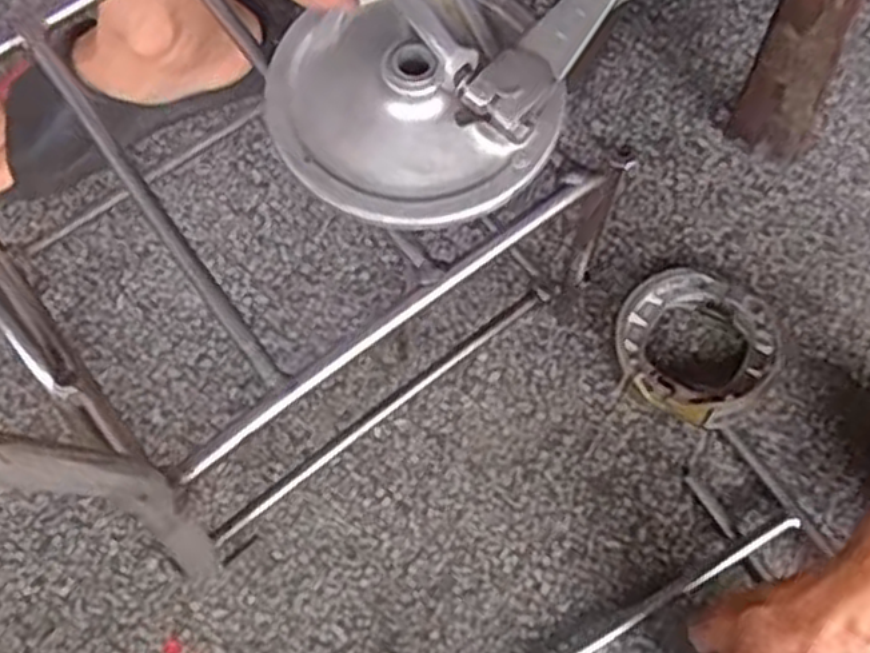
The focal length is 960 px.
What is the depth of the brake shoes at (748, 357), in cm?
61.0
